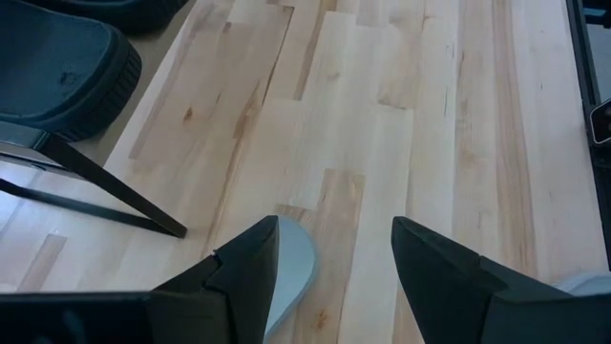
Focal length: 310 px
If the camera were focused on the dark slide @ x=71, y=65, would switching to the light grey slide @ x=298, y=259 mean focusing nearer?
[A] no
[B] yes
[A]
Which way should the gripper move sideways to back away from the dark slide @ x=71, y=65, left or right, from the camera's view?
[A] right
[B] left
[A]
If the dark slide @ x=71, y=65 were nudged slightly leftward in the image, would it get farther sideways from the light grey slide @ x=298, y=259?
[A] no
[B] yes
[B]
